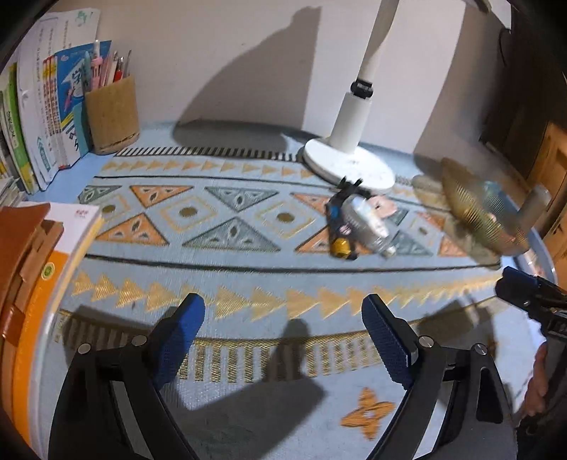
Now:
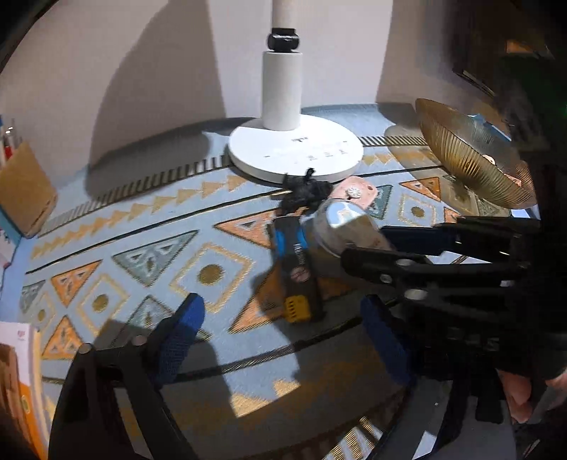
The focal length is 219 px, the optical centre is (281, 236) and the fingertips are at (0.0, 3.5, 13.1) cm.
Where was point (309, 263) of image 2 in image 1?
[351, 227]
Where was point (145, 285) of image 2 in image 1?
[234, 210]
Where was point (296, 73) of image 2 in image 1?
[364, 115]
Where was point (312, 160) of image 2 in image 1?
[361, 175]
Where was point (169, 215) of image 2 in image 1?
[257, 177]
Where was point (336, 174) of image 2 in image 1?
[374, 190]
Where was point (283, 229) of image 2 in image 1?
[337, 206]
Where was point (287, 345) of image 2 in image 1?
[329, 269]
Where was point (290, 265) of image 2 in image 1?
[340, 224]
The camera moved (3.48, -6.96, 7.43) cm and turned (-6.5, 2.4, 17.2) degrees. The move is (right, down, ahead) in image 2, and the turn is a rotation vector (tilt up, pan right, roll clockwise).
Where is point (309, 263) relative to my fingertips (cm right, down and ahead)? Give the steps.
Same point in image 1: (351, 227)
Lens distortion: small
With the camera's turn undone = (351, 227) rotated by (6.5, -2.4, -17.2) degrees = (333, 183)
Disparity in y = 183 - 263 = -80 px
Pixels from centre = 183 - 236 = -53 px
Depth = (focal length * move down - pixels from centre * move ahead) / disparity = (219 * (-6.96) - (-53) * 7.43) / (-80) = (-1524.24 - (-393.79)) / (-80) = -1130.45 / (-80) = 14.1 cm
Right of the camera = (x - centre x) * depth / focal length = (309 - 281) * 14.1 / 219 = 1.8 cm
Down from the camera = (y - centre y) * depth / focal length = (263 - 236) * 14.1 / 219 = 1.7 cm
Offset = (right, down, depth) - fingertips = (1.8, 1.7, 14.1) - (0.0, 3.5, 13.1) = (1.8, -1.8, 1.0) cm
Between the fingers? maybe
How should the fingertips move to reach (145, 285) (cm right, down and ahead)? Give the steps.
Same point in image 1: (234, 210)
Lens distortion: too large to triangulate
Estimated depth ~ 13.6 cm
Right of the camera ~ -10.1 cm
Down from the camera ~ 3.6 cm
Offset = (right, down, depth) - fingertips = (-10.1, 3.6, 13.6) - (0.0, 3.5, 13.1) = (-10.1, 0.1, 0.5) cm
Between the fingers? no
